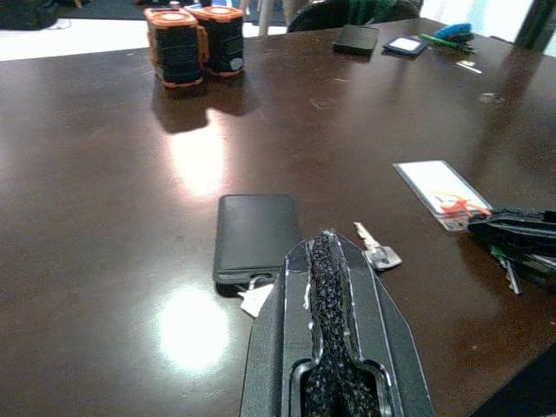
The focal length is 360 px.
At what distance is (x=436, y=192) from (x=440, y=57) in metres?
0.468

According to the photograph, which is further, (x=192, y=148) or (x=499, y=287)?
(x=192, y=148)

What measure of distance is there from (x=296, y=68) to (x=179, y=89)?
202 mm

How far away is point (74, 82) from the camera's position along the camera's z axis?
484 millimetres

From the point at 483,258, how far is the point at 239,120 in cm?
30.0

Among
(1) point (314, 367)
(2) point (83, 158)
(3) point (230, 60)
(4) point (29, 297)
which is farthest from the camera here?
(3) point (230, 60)

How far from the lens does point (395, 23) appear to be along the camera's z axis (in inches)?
33.75

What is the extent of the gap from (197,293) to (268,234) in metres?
0.071

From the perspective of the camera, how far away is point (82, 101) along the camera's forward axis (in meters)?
0.447

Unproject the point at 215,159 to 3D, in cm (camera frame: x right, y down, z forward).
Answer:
(-6.6, -5.3, 36.9)

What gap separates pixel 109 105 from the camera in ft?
1.449

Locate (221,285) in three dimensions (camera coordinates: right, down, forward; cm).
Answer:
(-4.1, 5.3, 25.2)

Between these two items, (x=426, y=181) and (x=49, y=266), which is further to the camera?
(x=426, y=181)

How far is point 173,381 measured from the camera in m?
0.200

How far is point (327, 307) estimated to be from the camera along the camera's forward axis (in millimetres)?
79

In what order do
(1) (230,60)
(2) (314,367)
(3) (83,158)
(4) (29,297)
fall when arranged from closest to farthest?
(2) (314,367) < (4) (29,297) < (3) (83,158) < (1) (230,60)

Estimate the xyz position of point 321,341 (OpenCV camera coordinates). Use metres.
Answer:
(0.008, 0.026, 0.071)

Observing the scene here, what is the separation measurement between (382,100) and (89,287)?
0.440m

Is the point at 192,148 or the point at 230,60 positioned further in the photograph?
the point at 230,60

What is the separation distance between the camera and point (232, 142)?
39.7 centimetres

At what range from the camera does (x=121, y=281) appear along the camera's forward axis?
0.248 metres

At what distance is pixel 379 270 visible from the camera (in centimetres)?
26.8

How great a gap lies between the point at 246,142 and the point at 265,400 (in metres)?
0.356
